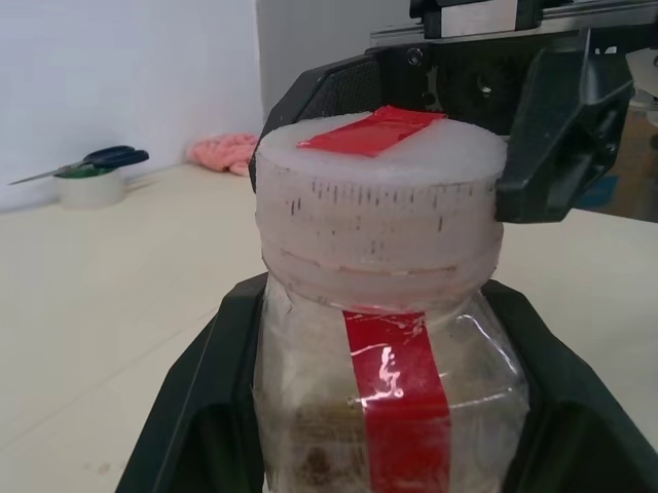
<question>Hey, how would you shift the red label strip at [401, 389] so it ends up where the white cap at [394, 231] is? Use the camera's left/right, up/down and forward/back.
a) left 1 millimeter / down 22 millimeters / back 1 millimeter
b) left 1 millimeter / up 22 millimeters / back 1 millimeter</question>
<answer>b</answer>
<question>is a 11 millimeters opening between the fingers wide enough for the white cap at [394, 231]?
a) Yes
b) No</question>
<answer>b</answer>
